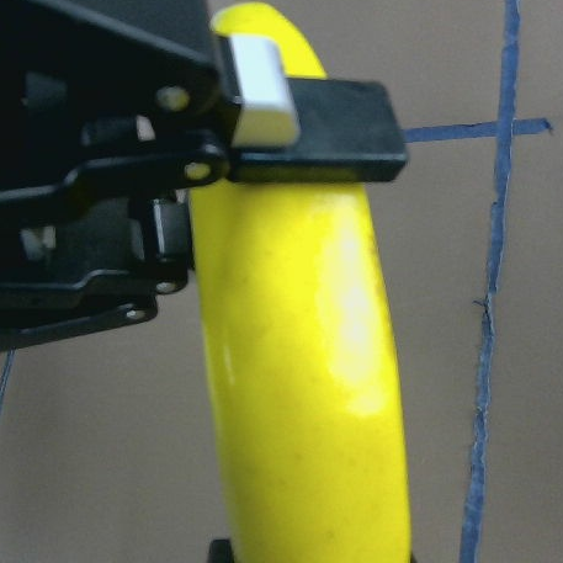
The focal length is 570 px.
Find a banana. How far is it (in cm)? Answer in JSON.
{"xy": [297, 325], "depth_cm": 11.0}
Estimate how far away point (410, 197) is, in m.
0.37
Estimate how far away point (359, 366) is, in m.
0.11
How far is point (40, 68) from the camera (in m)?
0.08
